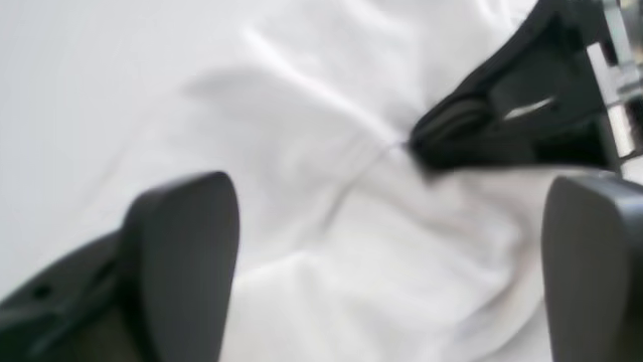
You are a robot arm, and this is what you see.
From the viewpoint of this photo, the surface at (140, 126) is 23 cm away.
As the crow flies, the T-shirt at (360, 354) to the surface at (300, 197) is 7 cm.
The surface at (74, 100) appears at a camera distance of 23 cm.
